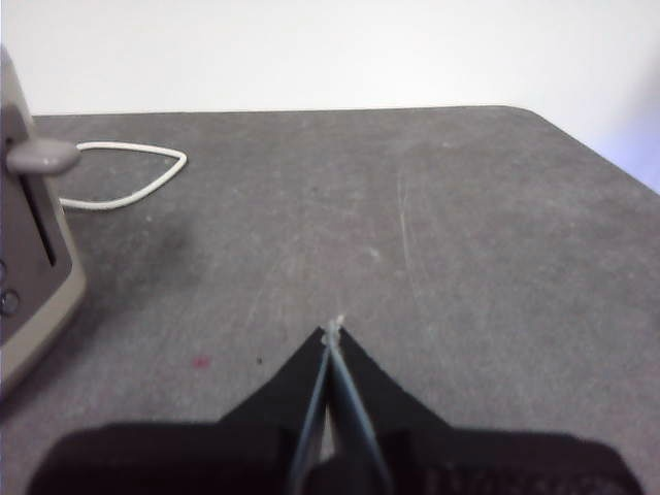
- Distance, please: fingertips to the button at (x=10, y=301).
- 8.1 inches
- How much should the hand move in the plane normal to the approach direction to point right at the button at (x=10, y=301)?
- left by 6.8 inches, then down by 1.7 inches
